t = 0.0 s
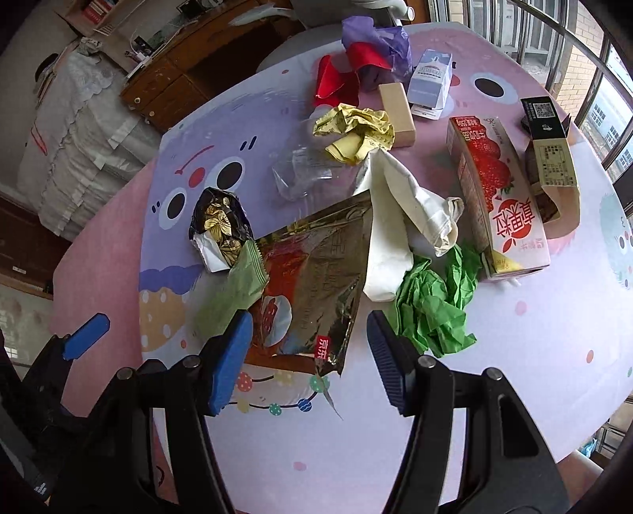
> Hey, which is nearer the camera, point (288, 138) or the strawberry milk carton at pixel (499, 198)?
strawberry milk carton at pixel (499, 198)
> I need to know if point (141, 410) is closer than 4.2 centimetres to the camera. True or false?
False.
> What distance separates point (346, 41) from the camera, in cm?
27.7
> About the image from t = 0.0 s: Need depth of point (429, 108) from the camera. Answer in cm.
22.9
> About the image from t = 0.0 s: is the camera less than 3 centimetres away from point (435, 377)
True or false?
False.
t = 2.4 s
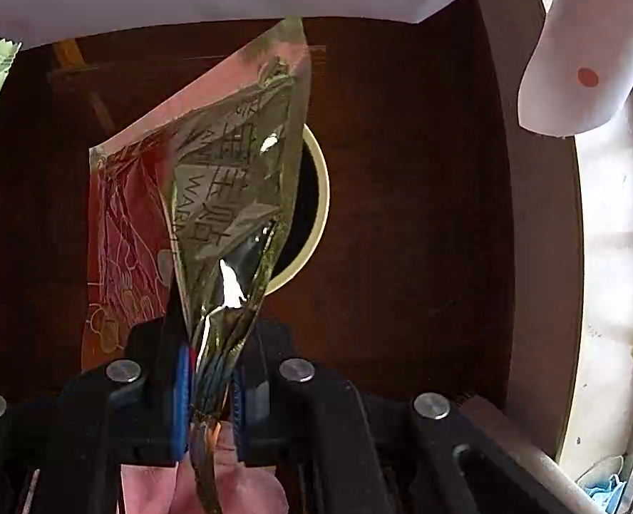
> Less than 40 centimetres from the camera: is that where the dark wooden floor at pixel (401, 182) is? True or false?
False.
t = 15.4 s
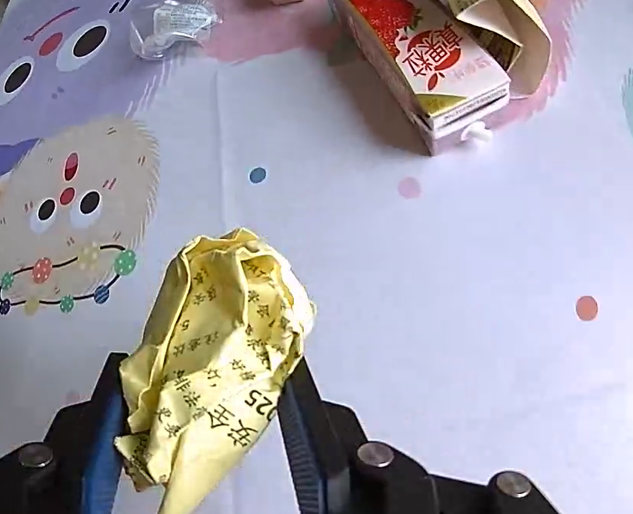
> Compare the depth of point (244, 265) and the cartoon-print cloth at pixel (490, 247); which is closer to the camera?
point (244, 265)
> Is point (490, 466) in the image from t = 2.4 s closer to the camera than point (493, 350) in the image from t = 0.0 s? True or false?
True.
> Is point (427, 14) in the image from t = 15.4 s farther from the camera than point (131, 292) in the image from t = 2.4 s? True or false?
True.
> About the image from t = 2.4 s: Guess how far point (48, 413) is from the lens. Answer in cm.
6.8
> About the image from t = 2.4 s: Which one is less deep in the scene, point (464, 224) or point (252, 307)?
point (252, 307)
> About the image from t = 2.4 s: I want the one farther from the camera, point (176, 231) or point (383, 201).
point (383, 201)
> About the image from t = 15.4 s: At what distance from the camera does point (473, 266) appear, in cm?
25.5
